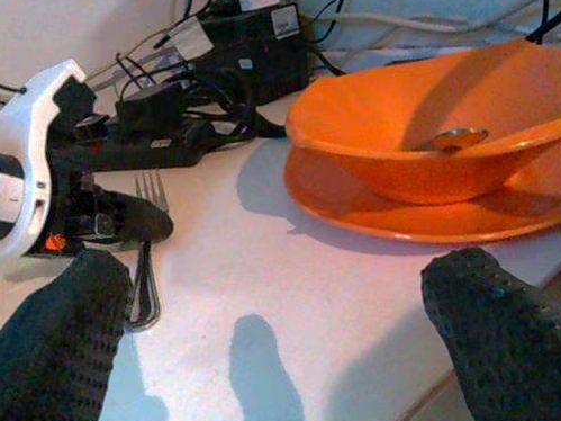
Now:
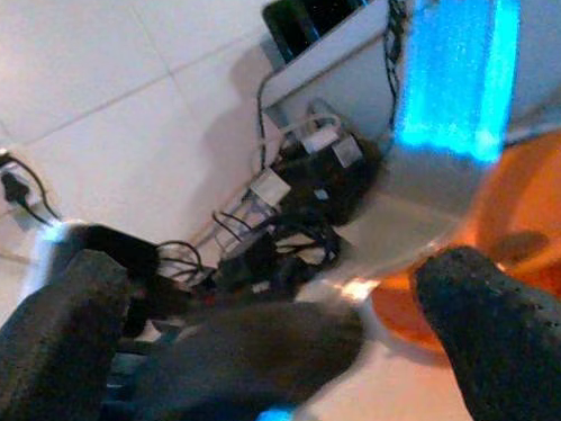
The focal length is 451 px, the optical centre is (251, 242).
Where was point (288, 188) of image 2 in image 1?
[210, 46]
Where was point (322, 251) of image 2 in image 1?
[233, 124]
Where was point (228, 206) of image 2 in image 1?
[136, 52]
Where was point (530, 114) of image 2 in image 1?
[479, 29]
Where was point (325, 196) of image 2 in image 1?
[249, 66]
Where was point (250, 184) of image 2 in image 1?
[168, 30]
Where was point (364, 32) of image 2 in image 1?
out of view
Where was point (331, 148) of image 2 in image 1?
[269, 12]
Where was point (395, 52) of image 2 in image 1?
out of view
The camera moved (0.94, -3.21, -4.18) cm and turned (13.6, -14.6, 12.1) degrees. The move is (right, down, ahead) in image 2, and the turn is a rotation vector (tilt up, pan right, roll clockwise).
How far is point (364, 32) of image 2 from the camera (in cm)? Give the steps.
Same point in image 1: out of view, so can't triangulate
Depth ≈ 56.5 cm
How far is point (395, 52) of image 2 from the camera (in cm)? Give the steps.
Same point in image 1: out of view, so can't triangulate
Depth ≈ 46.8 cm
